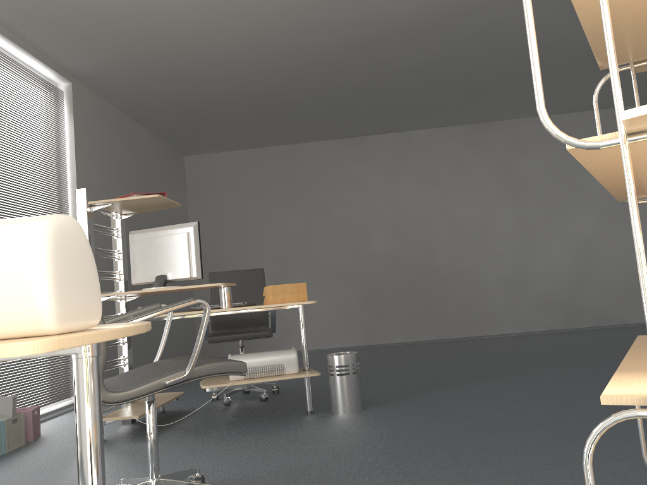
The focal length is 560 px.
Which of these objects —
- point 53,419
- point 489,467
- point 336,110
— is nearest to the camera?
point 489,467

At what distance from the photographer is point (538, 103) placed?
558mm

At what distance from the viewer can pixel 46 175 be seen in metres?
4.76

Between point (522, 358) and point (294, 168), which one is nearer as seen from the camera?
point (522, 358)

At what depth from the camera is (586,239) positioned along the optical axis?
301 inches

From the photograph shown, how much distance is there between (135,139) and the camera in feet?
21.5

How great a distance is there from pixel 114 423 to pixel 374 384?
6.54 feet

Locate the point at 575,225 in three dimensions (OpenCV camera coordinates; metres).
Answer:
(3.45, -0.24, 7.68)

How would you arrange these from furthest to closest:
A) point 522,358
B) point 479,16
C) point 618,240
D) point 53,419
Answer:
point 618,240 → point 522,358 → point 479,16 → point 53,419

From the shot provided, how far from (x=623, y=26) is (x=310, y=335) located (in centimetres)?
723

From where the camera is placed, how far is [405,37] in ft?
16.5

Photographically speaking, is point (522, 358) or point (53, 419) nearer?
point (53, 419)

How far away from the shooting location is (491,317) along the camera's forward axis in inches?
302

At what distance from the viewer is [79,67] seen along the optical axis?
503 centimetres

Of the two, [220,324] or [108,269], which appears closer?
[220,324]

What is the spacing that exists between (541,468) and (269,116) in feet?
17.8

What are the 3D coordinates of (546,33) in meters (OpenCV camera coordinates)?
(2.07, -1.94, 5.21)

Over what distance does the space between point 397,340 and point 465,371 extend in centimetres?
293

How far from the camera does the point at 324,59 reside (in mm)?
5336

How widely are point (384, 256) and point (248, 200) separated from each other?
6.95ft

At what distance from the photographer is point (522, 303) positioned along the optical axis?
25.1ft

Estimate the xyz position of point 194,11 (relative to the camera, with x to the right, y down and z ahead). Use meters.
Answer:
(-0.98, -1.76, 4.26)

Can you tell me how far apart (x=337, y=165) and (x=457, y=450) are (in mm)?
5886
